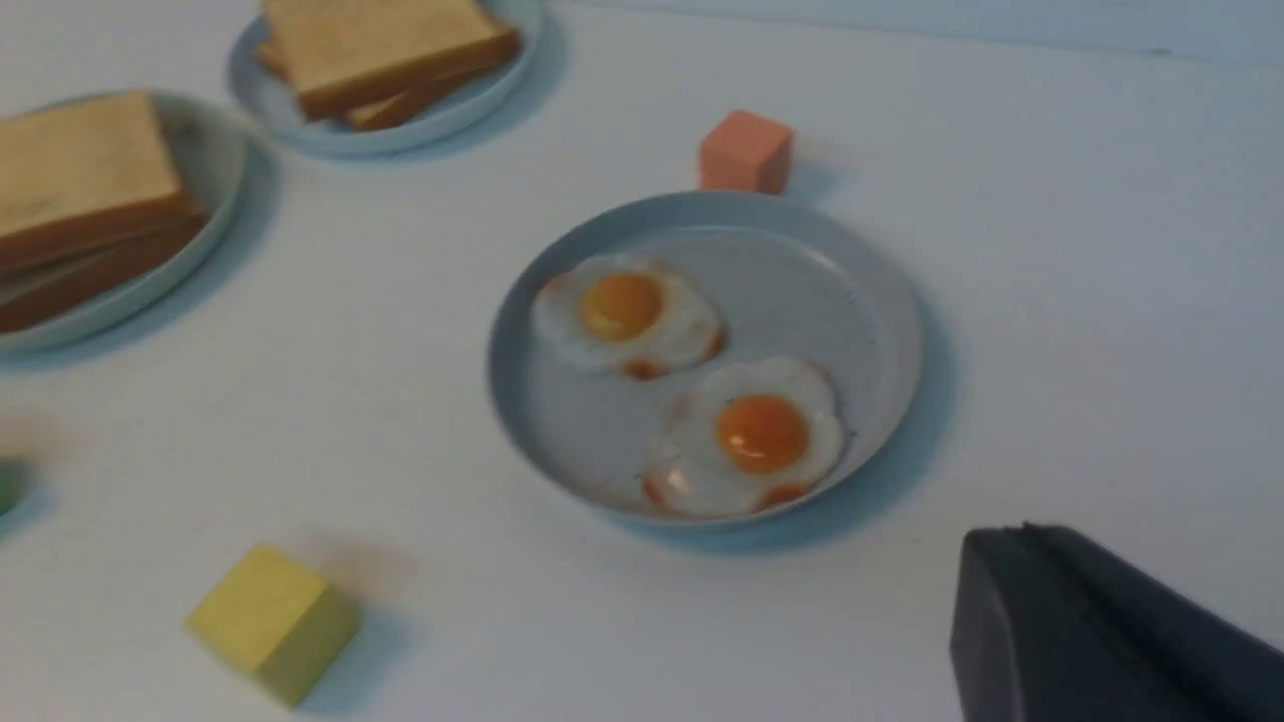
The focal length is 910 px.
<question>Could you tell me the width of the yellow block at (274, 620) in millimetres?</question>
<answer>46</answer>
<question>What depth does the camera see the yellow block at (274, 620) at in millimetres?</question>
<answer>301</answer>
